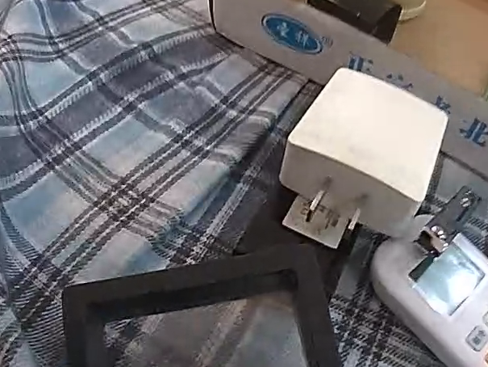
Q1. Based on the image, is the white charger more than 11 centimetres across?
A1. No

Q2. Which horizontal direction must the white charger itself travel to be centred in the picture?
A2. left

